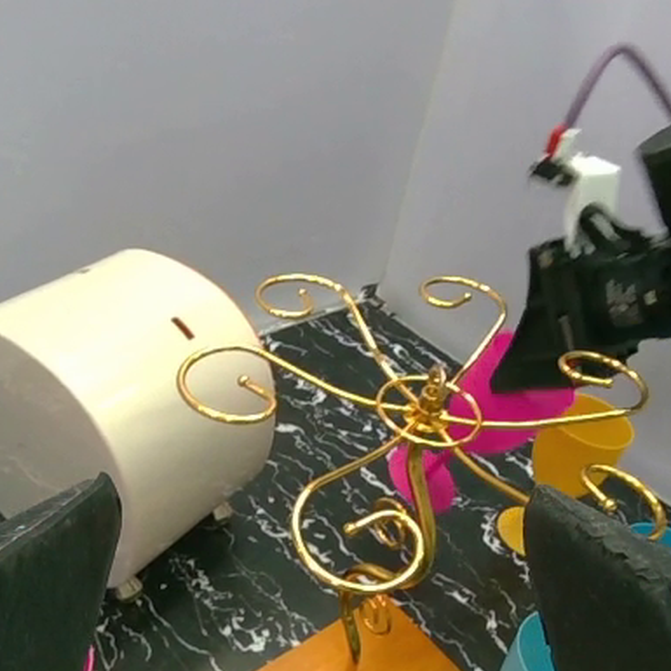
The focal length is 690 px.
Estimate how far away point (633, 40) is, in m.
0.73
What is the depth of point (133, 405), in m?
0.47
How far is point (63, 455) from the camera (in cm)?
49.5
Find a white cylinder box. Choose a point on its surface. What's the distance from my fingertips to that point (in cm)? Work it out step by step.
Where the fingertips would meet: at (317, 499), depth ≈ 14.9 cm
White cylinder box: at (61, 394), depth ≈ 45.5 cm
Ahead = object depth - fingertip depth = 45.5 - 14.9 = 30.6 cm
Right of the fingertips ≈ -17.4 cm
Down from the fingertips ≈ -3.1 cm
Distance = √(ahead² + right² + down²) = √(30.6² + (-17.4)² + (-3.1)²) = 35.3 cm
